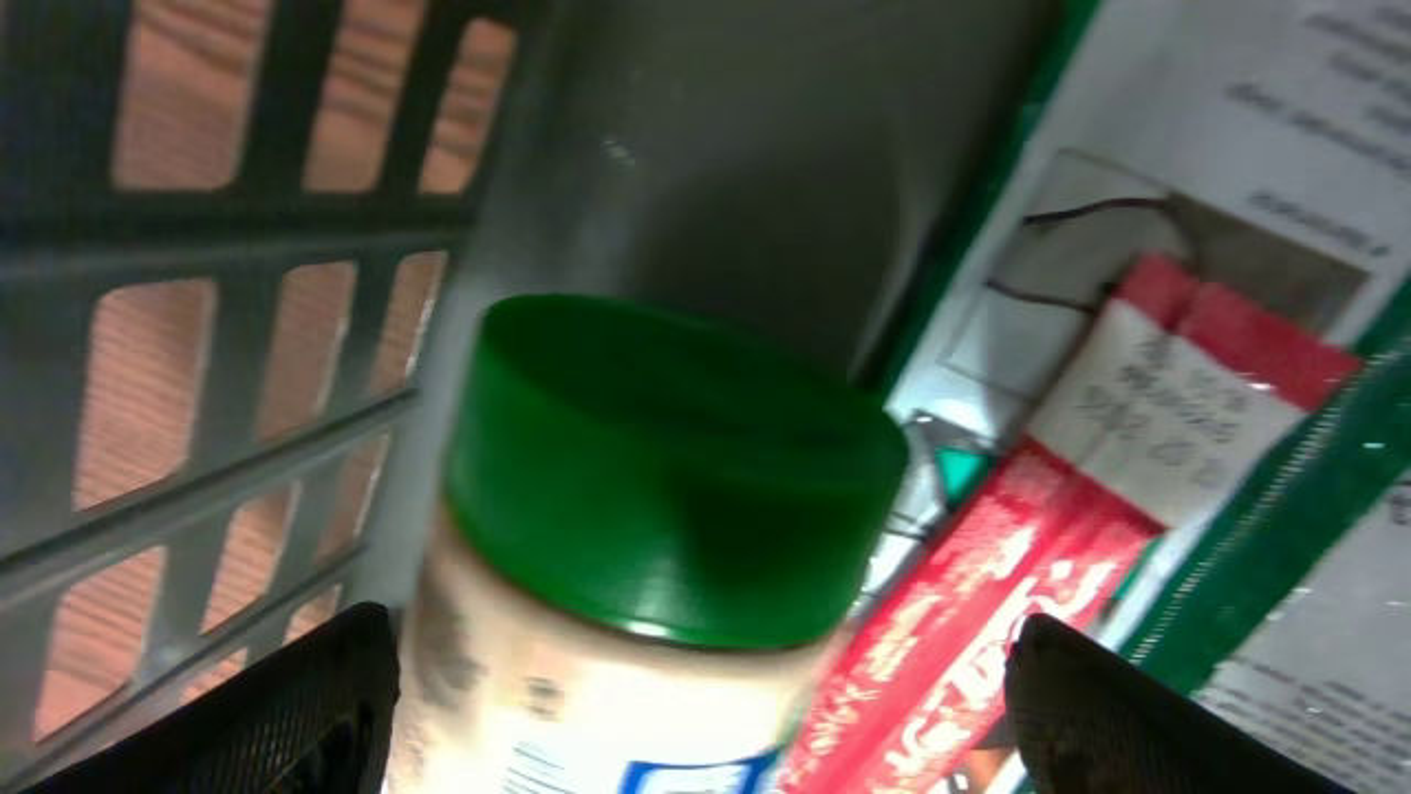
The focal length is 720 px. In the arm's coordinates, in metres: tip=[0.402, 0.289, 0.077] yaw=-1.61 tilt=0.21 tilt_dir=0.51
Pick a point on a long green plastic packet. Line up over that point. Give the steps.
Long green plastic packet: at (1319, 481)
Where the gripper would land: (703, 650)
Error right in the picture ≈ 0.099 m
Error up in the picture ≈ 0.014 m
Picture right, in the arm's axes = (cos(yaw), sin(yaw)) = (cos(-1.61), sin(-1.61)) = (-0.039, -0.999)
Picture up, in the arm's axes = (-sin(yaw), cos(yaw)) = (0.999, -0.039)
Move = error right * picture right + error up * picture up = 0.099 * (-0.039, -0.999) + 0.014 * (0.999, -0.039) = (0.010, -0.099) m
Target = tip + move = (0.402, 0.289) + (0.010, -0.099) = (0.412, 0.190) m
Distance to move = sqrt(0.010^2 + (-0.099)^2) = 0.100 m
Lined up to begin with (within 0.02 m)? 0.100 >= 0.02, so no
